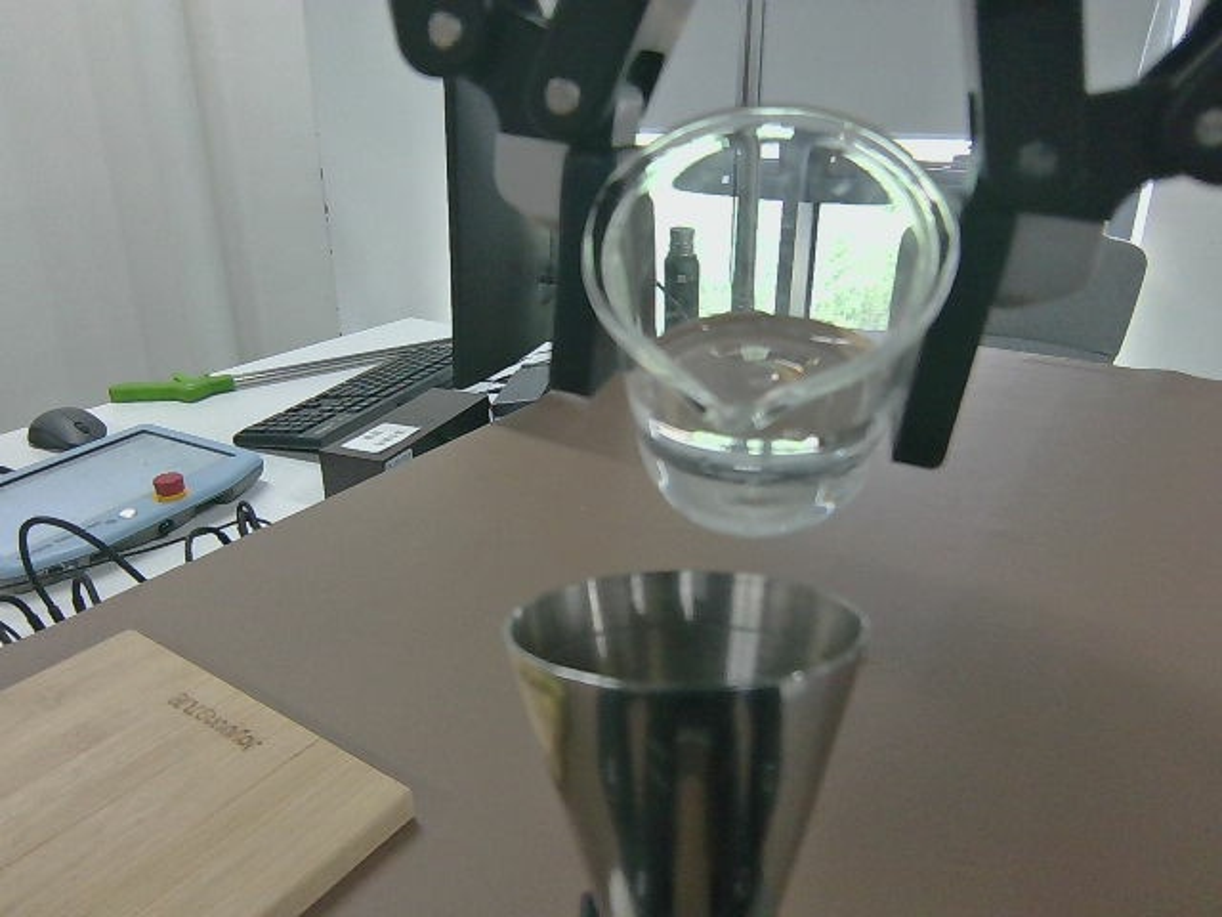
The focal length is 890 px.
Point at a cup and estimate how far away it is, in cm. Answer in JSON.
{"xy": [816, 237], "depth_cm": 12.5}
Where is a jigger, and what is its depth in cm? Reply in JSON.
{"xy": [684, 692], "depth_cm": 14.0}
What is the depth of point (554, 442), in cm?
85.7
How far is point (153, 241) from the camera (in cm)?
242.2
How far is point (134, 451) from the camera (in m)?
1.015
